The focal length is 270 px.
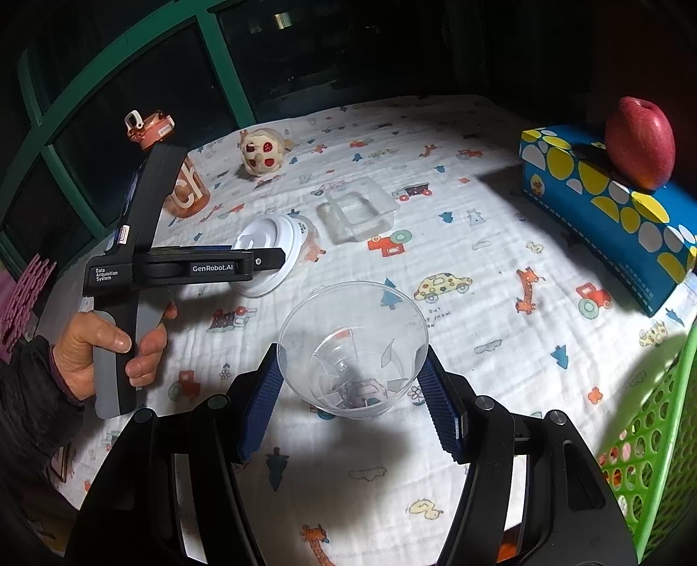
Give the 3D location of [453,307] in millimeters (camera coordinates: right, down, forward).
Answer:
(80, 21, 199)

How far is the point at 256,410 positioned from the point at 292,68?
0.684m

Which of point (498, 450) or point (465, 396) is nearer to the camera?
point (498, 450)

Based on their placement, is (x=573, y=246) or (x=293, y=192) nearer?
(x=573, y=246)

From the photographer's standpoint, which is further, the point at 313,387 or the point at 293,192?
the point at 293,192

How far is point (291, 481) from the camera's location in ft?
0.449

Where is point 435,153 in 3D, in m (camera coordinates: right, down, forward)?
(0.132, -0.198, 0.369)

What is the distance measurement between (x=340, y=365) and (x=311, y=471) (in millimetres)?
80

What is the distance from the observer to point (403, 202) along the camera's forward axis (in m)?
0.300

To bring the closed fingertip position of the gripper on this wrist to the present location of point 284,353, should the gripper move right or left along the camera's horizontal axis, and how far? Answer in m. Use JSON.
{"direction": "left", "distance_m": 0.030}

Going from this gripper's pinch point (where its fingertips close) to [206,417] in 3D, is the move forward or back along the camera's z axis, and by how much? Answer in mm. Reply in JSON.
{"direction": "back", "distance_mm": 66}

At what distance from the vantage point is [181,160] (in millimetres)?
144

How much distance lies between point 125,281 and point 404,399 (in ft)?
0.641

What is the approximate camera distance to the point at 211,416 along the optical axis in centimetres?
6.5

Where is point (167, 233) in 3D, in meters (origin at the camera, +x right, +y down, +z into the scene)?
(-0.344, -0.089, 0.413)

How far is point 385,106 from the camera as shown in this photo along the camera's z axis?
21.46 inches

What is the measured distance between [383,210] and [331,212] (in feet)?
0.213

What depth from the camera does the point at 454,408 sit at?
0.072 meters

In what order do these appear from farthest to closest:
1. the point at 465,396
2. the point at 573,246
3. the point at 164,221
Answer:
1. the point at 164,221
2. the point at 573,246
3. the point at 465,396

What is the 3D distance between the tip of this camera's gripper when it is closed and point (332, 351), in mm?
16

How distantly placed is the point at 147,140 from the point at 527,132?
53.6cm

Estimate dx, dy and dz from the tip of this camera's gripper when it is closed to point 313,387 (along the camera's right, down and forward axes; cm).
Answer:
(-2.0, 1.8, 0.0)

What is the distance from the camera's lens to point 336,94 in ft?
1.808

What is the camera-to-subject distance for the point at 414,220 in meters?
0.276

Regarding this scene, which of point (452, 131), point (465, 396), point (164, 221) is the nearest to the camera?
point (465, 396)

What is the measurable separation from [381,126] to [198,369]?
534 millimetres

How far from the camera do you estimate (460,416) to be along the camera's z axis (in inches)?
2.69
